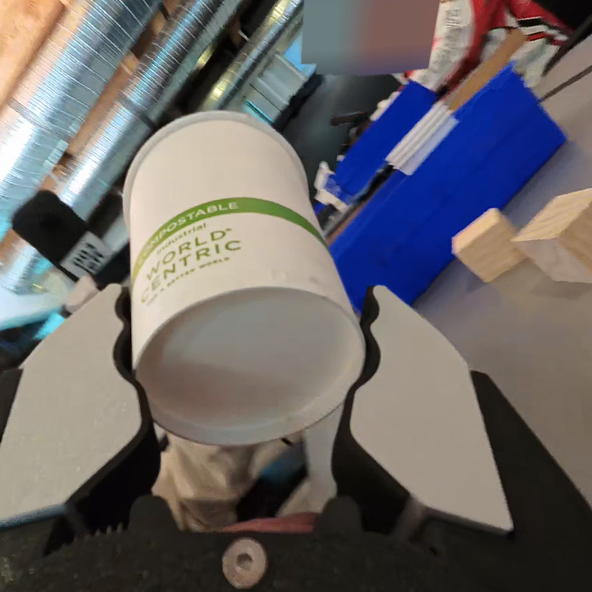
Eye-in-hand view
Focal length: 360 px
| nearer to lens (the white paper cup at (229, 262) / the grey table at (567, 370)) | The white paper cup |
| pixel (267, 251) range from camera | 0.09 m |
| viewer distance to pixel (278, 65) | 4.80 m |
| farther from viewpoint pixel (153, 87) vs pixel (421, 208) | Pixel (153, 87) |
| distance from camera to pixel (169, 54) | 3.07 m |
